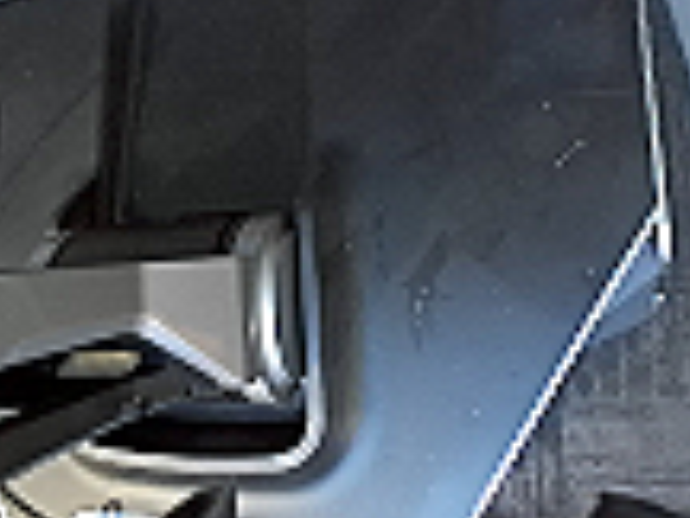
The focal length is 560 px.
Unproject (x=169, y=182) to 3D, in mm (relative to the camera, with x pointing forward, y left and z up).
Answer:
(470, 151, 66)

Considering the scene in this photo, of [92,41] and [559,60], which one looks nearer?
[559,60]

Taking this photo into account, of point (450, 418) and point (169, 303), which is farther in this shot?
point (450, 418)

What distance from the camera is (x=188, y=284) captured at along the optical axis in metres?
0.28

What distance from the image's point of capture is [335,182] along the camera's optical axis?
40.8cm

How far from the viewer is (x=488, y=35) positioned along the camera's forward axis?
392 mm

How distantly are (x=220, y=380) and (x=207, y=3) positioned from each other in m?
0.36

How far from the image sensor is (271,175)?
45.0cm

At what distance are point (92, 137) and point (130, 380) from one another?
0.29m

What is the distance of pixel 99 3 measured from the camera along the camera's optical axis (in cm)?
47.5

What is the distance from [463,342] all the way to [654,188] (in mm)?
155

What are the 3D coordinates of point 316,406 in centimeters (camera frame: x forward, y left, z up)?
(37.1, 2.0, -9.7)

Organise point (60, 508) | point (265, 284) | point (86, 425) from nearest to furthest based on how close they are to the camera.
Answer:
point (86, 425), point (265, 284), point (60, 508)

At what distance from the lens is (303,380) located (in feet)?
1.24

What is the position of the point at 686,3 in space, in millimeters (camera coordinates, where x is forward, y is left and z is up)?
(512, -308, 231)

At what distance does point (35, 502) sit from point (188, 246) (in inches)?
10.86

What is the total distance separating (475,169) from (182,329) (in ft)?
0.75

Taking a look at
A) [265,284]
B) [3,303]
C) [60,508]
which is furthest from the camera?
[60,508]

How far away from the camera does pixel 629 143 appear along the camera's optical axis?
367 millimetres

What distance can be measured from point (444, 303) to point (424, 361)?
1.62 inches

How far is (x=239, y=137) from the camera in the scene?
46.2cm

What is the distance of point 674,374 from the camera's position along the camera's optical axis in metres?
0.61

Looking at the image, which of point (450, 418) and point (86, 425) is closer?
point (86, 425)
